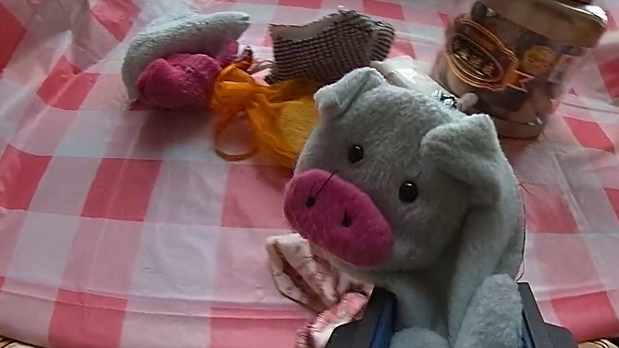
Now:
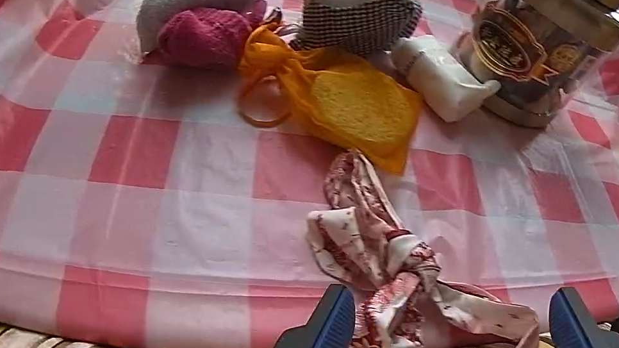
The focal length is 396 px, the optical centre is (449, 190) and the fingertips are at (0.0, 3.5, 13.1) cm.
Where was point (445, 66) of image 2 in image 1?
[416, 85]
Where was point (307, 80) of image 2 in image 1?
[272, 113]
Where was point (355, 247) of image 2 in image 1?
[307, 269]
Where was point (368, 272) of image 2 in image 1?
[320, 293]
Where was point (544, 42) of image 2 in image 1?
[514, 47]
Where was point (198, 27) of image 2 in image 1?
[170, 72]
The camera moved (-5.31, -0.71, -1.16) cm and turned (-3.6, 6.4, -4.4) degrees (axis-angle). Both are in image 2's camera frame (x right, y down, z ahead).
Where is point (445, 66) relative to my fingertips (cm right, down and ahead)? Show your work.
In image 1: (416, 85)
Lens distortion: small
With the camera's turn undone = (416, 85) rotated by (3.6, -6.4, 4.4) degrees = (379, 52)
Parallax in x = 379 − 445 = -66 px
Pixels from centre = 379 − 449 = -70 px
Depth = (focal length × move right − pixels from centre × move ahead) / parallax = (396 × (-5.31) − (-70) × (-1.16)) / (-66) = (-2102.76 − 81.2) / (-66) = -2183.96 / (-66) = 33.1 cm
Right of the camera ≈ -0.3 cm
Down from the camera ≈ -10.7 cm
From the fingertips = (right, down, depth) − fingertips = (-0.3, -10.7, 33.1) − (0.0, 3.5, 13.1) = (-0.3, -14.2, 20.0) cm
Is that point where the fingertips would close? no
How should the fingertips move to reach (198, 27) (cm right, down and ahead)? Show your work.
In image 1: (170, 72)
Lens distortion: too large to triangulate
Estimated depth ≈ 21.1 cm
Right of the camera ≈ -16.9 cm
Down from the camera ≈ -11.0 cm
From the fingertips = (right, down, depth) − fingertips = (-16.9, -11.0, 21.1) − (0.0, 3.5, 13.1) = (-16.9, -14.5, 8.0) cm
Is that point where the fingertips would close? no
